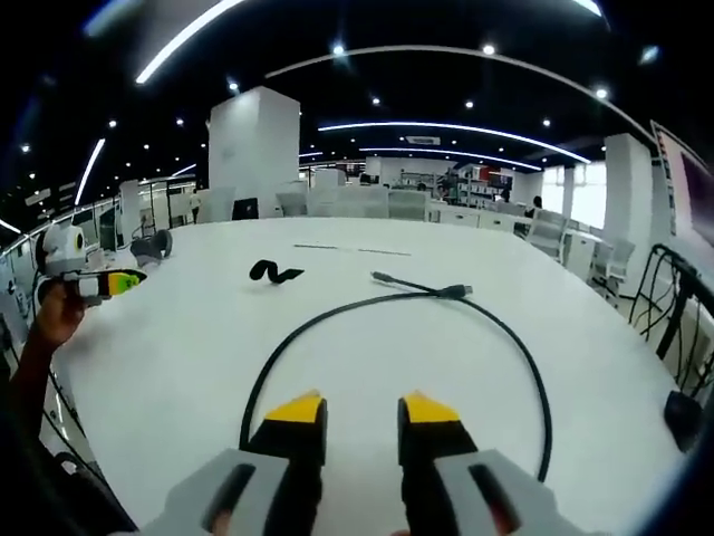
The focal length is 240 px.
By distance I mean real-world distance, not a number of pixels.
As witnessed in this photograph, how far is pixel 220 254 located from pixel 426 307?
52.3cm

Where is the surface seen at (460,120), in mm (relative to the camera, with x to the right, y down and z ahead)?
(2067, -3375, 3627)

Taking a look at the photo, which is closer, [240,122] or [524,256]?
[524,256]

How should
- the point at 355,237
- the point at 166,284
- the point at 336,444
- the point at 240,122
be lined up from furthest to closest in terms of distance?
the point at 240,122 > the point at 355,237 > the point at 166,284 > the point at 336,444

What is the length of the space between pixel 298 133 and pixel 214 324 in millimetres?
3750

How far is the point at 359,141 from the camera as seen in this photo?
5105 millimetres

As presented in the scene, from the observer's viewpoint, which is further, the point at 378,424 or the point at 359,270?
the point at 359,270

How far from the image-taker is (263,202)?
2.70 m

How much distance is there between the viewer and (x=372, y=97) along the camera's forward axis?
3.16 metres

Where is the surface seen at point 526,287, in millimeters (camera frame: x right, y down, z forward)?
(285, 5, 330)

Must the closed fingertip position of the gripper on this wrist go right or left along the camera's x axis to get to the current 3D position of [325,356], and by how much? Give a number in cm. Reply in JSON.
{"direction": "left", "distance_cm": 4.1}

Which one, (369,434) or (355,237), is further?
(355,237)

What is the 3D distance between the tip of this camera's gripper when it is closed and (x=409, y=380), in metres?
0.05

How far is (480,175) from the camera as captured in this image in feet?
16.84

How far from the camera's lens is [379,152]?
17.459ft

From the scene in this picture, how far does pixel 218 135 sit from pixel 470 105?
409.7cm

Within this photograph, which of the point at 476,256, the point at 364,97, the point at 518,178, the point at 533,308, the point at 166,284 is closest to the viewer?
the point at 533,308

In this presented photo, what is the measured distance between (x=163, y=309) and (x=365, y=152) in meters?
5.98

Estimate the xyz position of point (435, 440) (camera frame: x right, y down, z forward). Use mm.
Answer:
(27, 55, 67)

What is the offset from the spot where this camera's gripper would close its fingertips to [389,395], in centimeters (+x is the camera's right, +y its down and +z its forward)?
(1.0, 2.4, 2.6)

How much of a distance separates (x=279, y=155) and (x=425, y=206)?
2131 mm

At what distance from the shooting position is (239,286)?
1.107 ft

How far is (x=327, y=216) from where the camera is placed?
1.23 metres

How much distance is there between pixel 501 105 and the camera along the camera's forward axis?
2558mm

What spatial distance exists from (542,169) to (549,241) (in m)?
4.94

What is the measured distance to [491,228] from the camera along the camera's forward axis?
6.619 feet

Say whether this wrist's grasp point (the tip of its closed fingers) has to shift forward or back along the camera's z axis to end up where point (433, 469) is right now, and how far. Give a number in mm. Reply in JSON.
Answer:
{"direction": "back", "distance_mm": 76}
